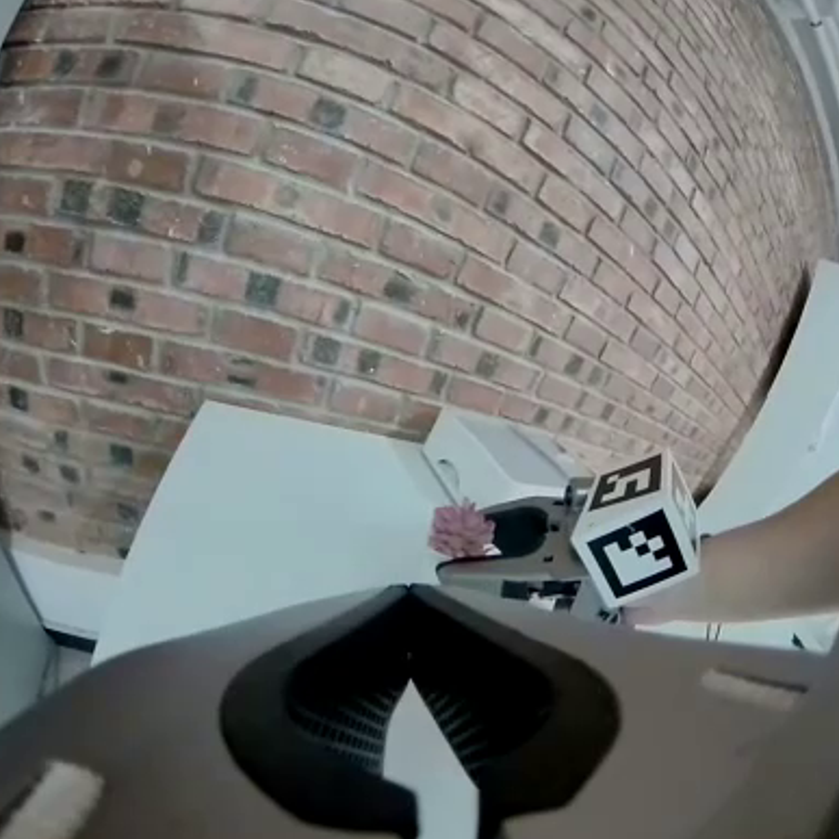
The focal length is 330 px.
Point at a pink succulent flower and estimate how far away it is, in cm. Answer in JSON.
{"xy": [458, 532], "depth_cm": 26.5}
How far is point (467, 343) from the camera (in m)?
0.507
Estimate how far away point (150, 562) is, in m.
0.194
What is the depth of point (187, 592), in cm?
19.1
